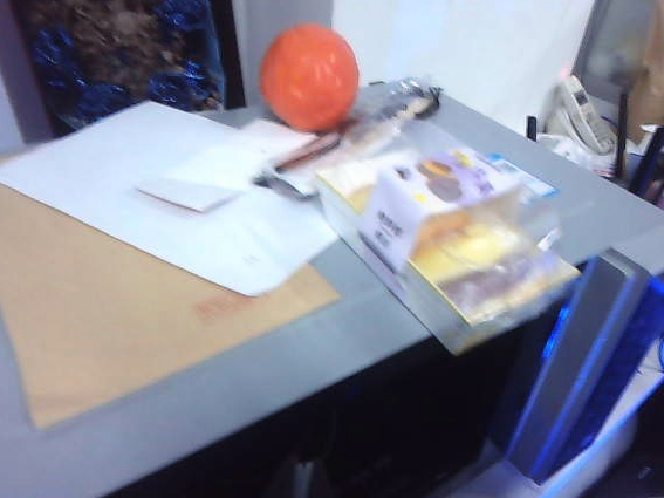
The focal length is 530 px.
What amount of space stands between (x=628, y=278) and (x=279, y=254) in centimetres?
21.6

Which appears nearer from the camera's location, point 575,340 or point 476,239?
point 476,239

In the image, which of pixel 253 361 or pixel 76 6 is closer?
pixel 253 361

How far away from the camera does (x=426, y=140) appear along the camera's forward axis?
438 millimetres

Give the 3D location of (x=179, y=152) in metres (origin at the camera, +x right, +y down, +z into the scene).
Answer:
(-0.108, -0.068, 0.384)

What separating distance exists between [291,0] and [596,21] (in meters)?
0.76

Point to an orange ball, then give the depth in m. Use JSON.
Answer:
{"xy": [312, 75], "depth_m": 0.388}

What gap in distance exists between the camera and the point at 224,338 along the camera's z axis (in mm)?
252

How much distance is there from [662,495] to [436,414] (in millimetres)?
513

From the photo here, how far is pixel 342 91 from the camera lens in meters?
0.40

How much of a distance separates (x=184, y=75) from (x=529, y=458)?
507 millimetres

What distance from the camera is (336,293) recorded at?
282 millimetres

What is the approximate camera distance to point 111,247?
29.8 cm

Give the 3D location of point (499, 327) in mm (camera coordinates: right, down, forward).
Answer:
(82, 38, 256)

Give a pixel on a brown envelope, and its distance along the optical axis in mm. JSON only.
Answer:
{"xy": [113, 290], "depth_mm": 272}

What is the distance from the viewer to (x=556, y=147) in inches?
38.14

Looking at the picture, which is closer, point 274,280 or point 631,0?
point 274,280

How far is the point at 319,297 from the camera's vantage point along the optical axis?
0.28 m

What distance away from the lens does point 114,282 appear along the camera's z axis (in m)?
0.28
